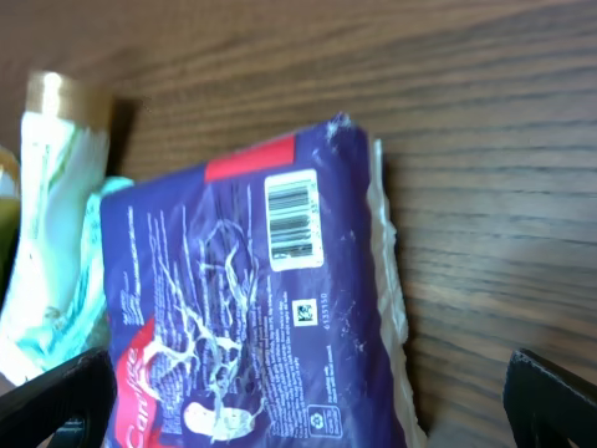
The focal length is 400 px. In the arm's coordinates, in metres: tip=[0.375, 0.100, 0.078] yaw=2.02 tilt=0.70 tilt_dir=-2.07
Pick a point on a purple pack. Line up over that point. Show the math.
Purple pack: at (256, 306)
Going straight down, the gripper lands at: (356, 347)
Gap right in the image ≈ -0.033 m
Gap up in the image ≈ 0.012 m
Image right, in the arm's axes = (cos(yaw), sin(yaw)) = (cos(2.02), sin(2.02)) = (-0.434, 0.901)
Image up, in the arm's axes = (-sin(yaw), cos(yaw)) = (-0.901, -0.434)
Move = gap right · image right + gap up · image up = -0.033 · (-0.434, 0.901) + 0.012 · (-0.901, -0.434) = (0.004, -0.035) m
Goal = tip + move = (0.375, 0.100) + (0.004, -0.035) = (0.379, 0.065) m
Distance to move = √(0.004² + (-0.035)²) = 0.035 m
Lined up already (within 0.02 m)? 0.035 ≥ 0.02, so no
